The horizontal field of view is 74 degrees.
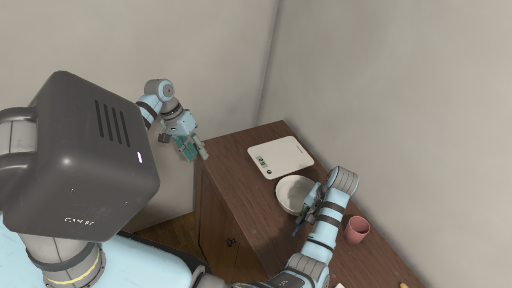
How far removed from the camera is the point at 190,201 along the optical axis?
6.403 ft

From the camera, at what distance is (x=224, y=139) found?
1.36 metres

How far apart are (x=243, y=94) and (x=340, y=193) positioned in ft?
2.96

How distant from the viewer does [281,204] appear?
110.9 centimetres

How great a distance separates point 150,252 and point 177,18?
0.93 metres

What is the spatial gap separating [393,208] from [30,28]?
47.64 inches

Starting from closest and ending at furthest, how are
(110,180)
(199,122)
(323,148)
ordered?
(110,180) → (323,148) → (199,122)

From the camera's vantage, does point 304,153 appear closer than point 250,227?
No

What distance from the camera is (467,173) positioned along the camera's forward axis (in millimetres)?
835

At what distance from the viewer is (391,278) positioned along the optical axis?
1.03m

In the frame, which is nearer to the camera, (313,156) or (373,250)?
(373,250)

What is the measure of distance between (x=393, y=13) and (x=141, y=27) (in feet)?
2.56

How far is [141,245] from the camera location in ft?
1.53

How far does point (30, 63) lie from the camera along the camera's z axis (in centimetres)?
103.9

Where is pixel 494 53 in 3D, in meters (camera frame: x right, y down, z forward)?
(0.502, -0.190, 0.717)

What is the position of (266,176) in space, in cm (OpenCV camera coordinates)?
(3.8, 11.7, 122.6)

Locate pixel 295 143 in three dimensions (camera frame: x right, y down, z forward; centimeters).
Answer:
(15.9, -0.2, 137.3)

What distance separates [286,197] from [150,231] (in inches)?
41.09

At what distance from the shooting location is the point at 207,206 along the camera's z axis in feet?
4.72

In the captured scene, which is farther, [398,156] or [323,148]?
[323,148]

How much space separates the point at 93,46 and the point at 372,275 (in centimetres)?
112.9

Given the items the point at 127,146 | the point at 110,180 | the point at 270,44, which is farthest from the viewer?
the point at 270,44

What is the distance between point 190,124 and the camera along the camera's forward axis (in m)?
0.95
